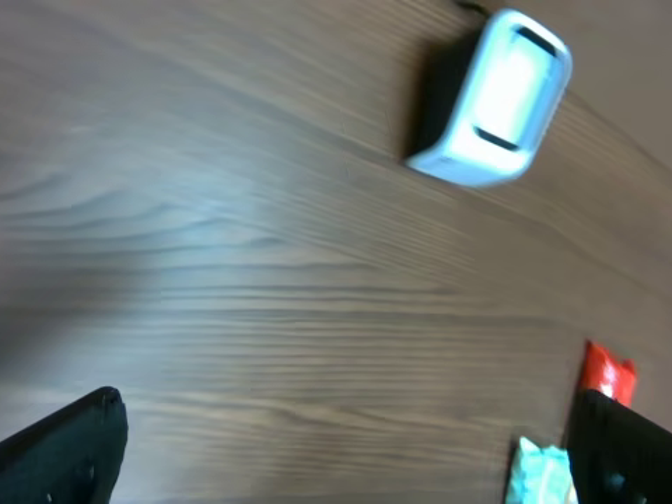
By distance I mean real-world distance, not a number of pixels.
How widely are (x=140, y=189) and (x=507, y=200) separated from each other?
351 mm

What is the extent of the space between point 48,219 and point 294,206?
6.18 inches

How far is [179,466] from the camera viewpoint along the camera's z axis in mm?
307

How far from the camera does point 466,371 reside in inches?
17.67

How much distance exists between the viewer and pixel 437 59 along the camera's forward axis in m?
0.399

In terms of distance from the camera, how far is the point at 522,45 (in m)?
0.335

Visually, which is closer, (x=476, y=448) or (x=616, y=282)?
(x=476, y=448)

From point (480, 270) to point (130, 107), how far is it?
0.338m

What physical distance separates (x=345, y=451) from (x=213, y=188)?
0.238 m

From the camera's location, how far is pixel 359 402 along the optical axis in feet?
1.255

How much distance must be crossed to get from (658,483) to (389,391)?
346 mm

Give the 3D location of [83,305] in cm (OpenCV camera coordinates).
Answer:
(-15.1, 3.2, 27.2)

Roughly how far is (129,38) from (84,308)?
0.166 m

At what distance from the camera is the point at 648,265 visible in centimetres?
63.4

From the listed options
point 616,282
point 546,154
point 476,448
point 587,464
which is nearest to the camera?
point 587,464

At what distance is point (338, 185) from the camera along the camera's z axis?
1.181 ft

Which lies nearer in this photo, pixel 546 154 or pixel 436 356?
pixel 436 356

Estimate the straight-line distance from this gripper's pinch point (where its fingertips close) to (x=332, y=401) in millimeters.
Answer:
287

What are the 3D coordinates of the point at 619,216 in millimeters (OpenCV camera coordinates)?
(371, -47, 586)

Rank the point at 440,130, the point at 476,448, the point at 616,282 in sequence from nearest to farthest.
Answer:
the point at 440,130, the point at 476,448, the point at 616,282

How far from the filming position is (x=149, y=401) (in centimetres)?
29.5

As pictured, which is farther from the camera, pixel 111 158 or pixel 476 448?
pixel 476 448

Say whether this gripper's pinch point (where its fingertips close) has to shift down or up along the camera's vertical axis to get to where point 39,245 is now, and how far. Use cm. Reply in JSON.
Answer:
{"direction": "up", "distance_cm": 3.8}

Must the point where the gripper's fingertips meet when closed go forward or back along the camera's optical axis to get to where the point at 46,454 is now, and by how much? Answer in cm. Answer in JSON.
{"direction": "back", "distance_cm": 2.5}

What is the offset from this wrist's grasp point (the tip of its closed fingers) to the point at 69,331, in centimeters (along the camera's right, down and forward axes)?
(-15.8, 1.3, 17.4)

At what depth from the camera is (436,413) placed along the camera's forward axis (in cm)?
43.0

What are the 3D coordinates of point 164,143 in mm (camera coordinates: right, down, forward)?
(-109, -69, 291)
